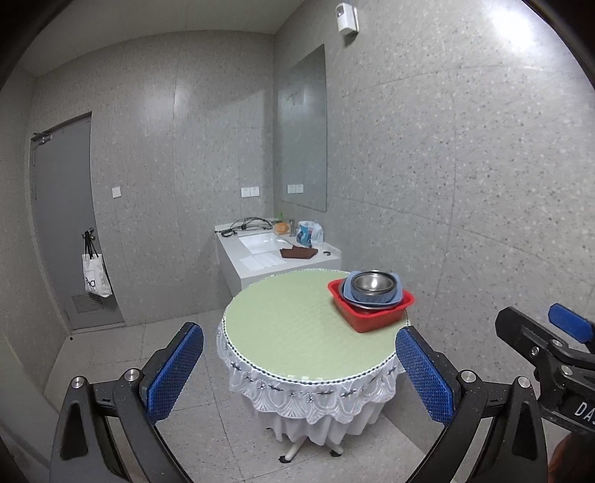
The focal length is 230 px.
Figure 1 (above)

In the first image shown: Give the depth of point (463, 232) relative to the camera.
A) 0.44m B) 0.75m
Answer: B) 0.75m
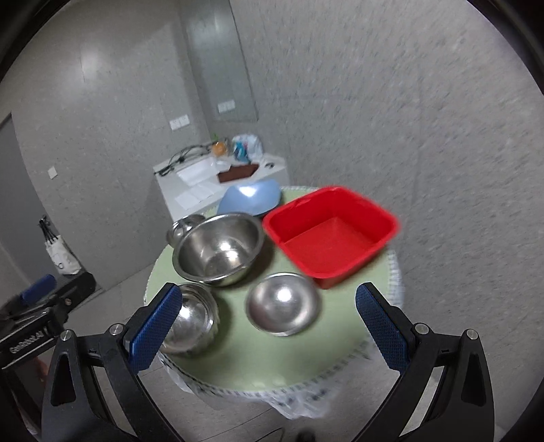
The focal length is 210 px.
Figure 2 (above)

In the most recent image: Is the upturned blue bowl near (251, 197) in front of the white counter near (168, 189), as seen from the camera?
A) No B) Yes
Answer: B) Yes
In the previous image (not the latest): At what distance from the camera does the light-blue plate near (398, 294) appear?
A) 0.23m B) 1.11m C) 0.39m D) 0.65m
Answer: D) 0.65m
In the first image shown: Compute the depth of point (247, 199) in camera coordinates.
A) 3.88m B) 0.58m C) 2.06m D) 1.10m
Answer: C) 2.06m
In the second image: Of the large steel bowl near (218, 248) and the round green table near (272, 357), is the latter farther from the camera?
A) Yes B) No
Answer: B) No
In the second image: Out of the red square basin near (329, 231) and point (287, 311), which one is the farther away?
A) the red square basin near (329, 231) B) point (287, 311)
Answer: A) the red square basin near (329, 231)
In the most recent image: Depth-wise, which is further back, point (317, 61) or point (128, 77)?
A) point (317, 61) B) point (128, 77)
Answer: B) point (128, 77)
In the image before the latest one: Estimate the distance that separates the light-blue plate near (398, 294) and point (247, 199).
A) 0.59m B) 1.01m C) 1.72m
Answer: C) 1.72m
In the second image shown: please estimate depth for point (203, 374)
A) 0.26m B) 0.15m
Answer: A) 0.26m
